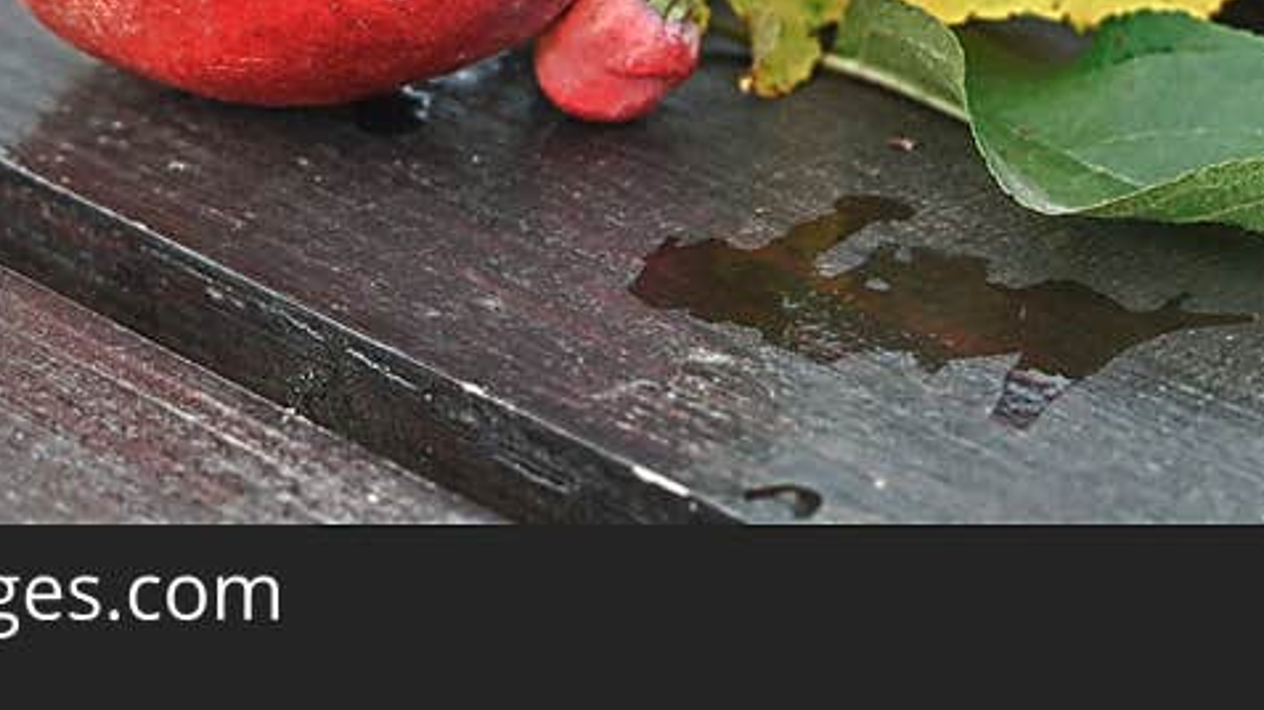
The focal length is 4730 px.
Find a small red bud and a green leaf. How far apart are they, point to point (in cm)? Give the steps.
Small red bud: at (616, 51), depth ≈ 44.6 cm
Green leaf: at (1199, 139), depth ≈ 44.3 cm
Gap in the image plane ≈ 5.5 cm
Depth gap = 44.6 − 44.3 = 0.3 cm
Total distance = √(gap in the image plane² + depth gap²) = √(5.5² + 0.3²) = 5.5 cm
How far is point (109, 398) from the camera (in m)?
0.419
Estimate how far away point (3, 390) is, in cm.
42.0
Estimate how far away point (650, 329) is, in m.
0.424
